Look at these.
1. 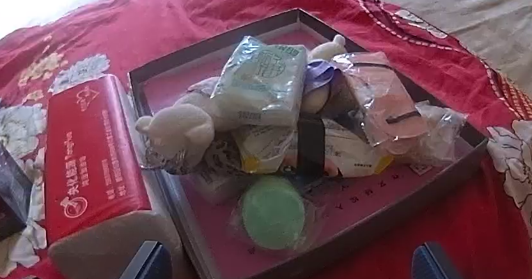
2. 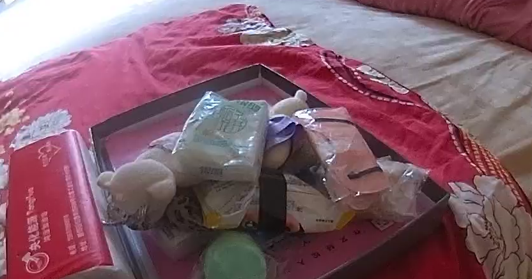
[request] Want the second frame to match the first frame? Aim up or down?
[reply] down
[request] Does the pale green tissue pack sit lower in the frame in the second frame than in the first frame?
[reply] yes
